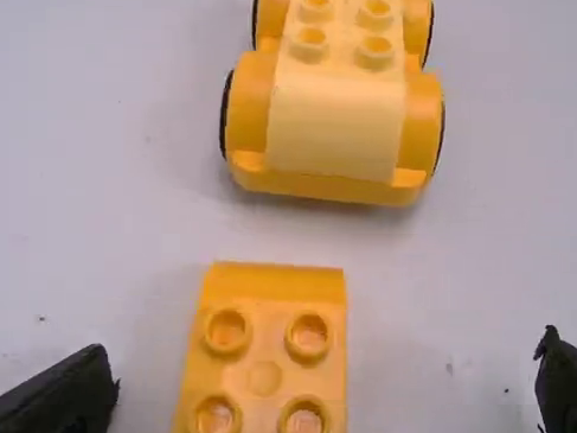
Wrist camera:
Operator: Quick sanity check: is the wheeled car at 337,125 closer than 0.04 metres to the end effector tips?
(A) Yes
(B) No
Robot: B
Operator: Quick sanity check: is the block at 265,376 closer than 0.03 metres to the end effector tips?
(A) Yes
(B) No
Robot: A
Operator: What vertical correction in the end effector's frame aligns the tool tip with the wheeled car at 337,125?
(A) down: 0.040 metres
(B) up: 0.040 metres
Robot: B
